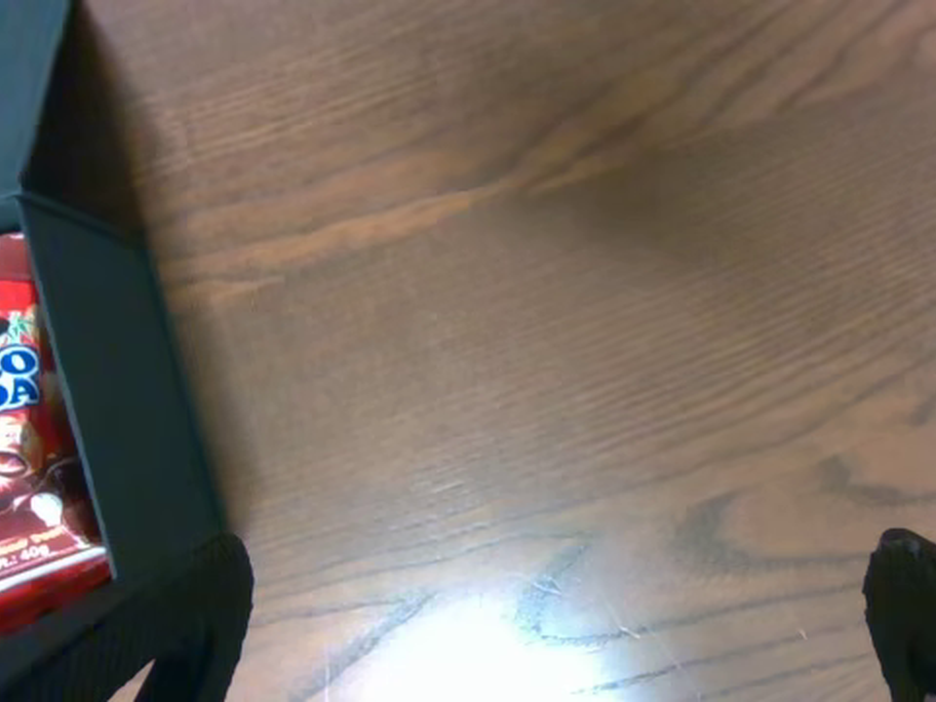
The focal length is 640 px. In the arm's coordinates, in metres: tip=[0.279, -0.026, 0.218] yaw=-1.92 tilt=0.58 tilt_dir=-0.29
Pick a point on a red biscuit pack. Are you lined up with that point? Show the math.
Red biscuit pack: at (18, 527)
Where the gripper would land: (572, 483)
Gap right in the image ~ -0.213 m
Gap up in the image ~ -0.015 m
Image right, in the arm's axes = (cos(yaw), sin(yaw)) = (cos(-1.92), sin(-1.92)) = (-0.342, -0.940)
Image up, in the arm's axes = (-sin(yaw), cos(yaw)) = (0.940, -0.342)
Move = gap right * image right + gap up * image up = -0.213 * (-0.342, -0.940) + (-0.015) * (0.940, -0.342) = (0.059, 0.205) m
Target = tip + move = (0.279, -0.026) + (0.059, 0.205) = (0.338, 0.179) m
Length of the move = sqrt(0.059**2 + 0.205**2) = 0.213 m
Lined up (within 0.02 m)? 0.213 >= 0.02, so no
